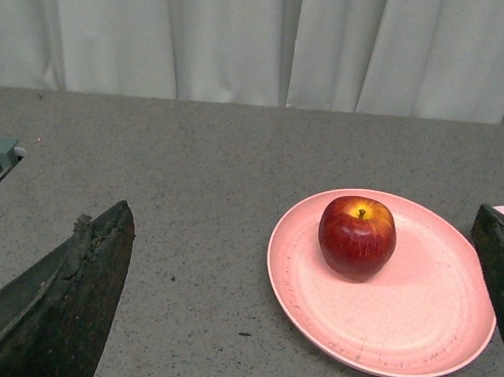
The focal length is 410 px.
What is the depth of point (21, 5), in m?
0.688
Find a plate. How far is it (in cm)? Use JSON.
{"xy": [418, 320], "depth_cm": 39.1}
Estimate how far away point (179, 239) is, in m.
0.470
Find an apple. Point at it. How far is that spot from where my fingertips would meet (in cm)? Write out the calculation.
Where the fingertips would meet: at (303, 216), depth ≈ 10.2 cm
Apple: at (357, 233), depth ≈ 39.3 cm
Ahead = object depth - fingertip depth = 39.3 - 10.2 = 29.1 cm
Right of the fingertips ≈ 8.1 cm
Down from the fingertips ≈ 6.9 cm
Total distance = sqrt(ahead^2 + right^2 + down^2) = sqrt(29.1^2 + 8.1^2 + 6.9^2) = 31.0 cm
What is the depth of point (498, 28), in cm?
64.6
